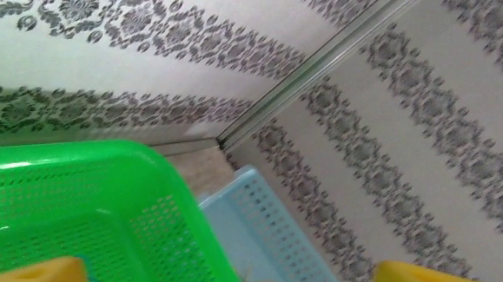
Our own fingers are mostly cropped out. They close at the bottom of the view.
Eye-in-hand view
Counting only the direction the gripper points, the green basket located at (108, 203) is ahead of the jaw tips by twenty-six centimetres.
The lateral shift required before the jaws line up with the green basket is fourteen centimetres to the left.
